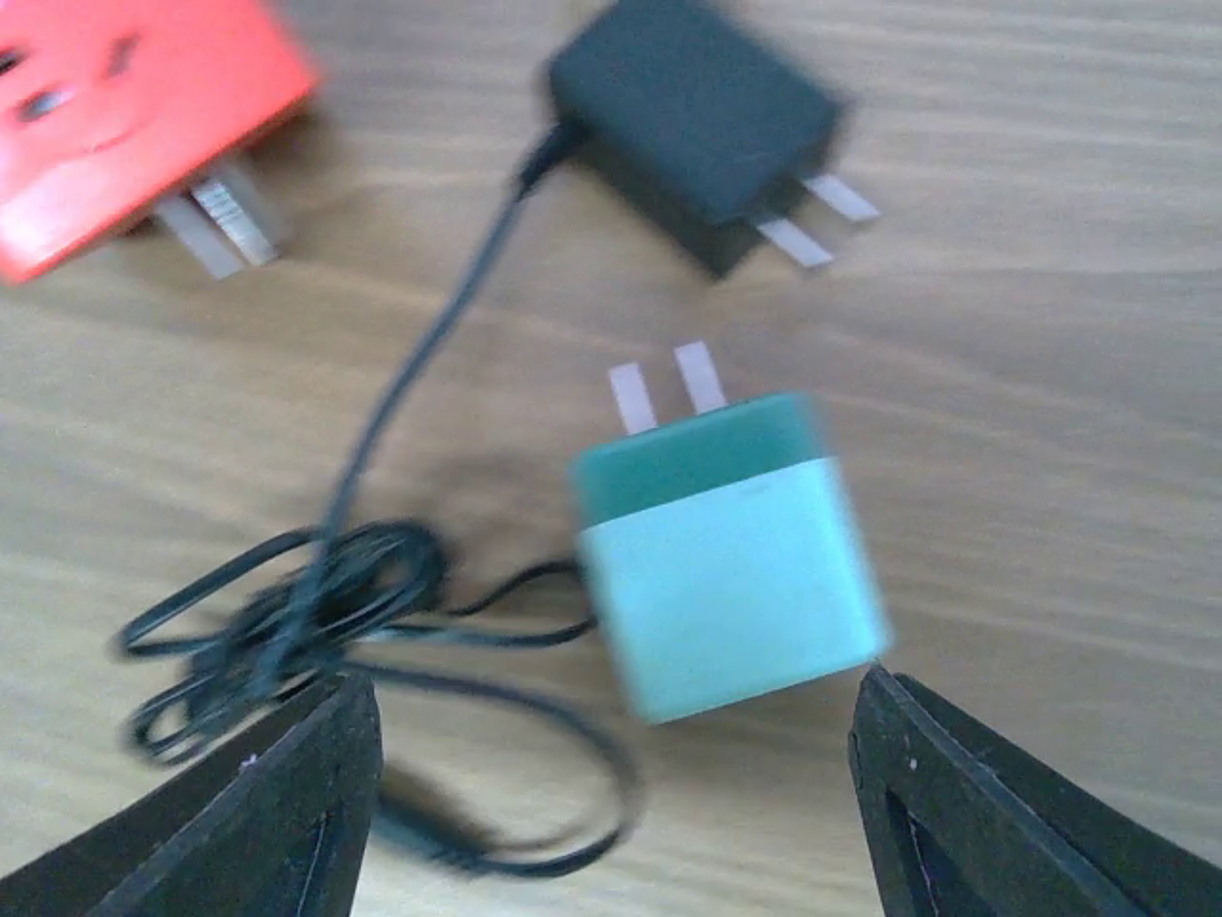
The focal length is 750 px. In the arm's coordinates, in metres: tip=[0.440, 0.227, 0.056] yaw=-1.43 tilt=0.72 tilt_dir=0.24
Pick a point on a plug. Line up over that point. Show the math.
Plug: pixel (722, 554)
Where the gripper would land: (629, 709)
Error right in the picture: about 0.014 m
Error up in the picture: about 0.022 m
Picture right, in the arm's axes = (cos(yaw), sin(yaw)) = (cos(-1.43), sin(-1.43)) = (0.140, -0.990)
Picture up, in the arm's axes = (-sin(yaw), cos(yaw)) = (0.990, 0.140)
Move = error right * picture right + error up * picture up = 0.014 * (0.140, -0.990) + 0.022 * (0.990, 0.140) = (0.024, -0.011) m
Target = tip + move = (0.440, 0.227) + (0.024, -0.011) = (0.464, 0.216) m
Distance to move = sqrt(0.024^2 + (-0.011)^2) = 0.026 m
Lined up before moving (within 0.02 m)? 0.026 >= 0.02, so no
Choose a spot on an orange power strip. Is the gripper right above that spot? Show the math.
Orange power strip: pixel (128, 96)
Where the gripper would land: (629, 709)
Error right in the picture: about -0.074 m
Error up in the picture: about 0.092 m
Picture right, in the arm's axes = (cos(yaw), sin(yaw)) = (cos(-1.43), sin(-1.43)) = (0.140, -0.990)
Picture up, in the arm's axes = (-sin(yaw), cos(yaw)) = (0.990, 0.140)
Move = error right * picture right + error up * picture up = -0.074 * (0.140, -0.990) + 0.092 * (0.990, 0.140) = (0.081, 0.086) m
Target = tip + move = (0.440, 0.227) + (0.081, 0.086) = (0.521, 0.313) m
Distance to move = sqrt(0.081^2 + 0.086^2) = 0.118 m
Lined up (within 0.02 m)? 0.118 >= 0.02, so no
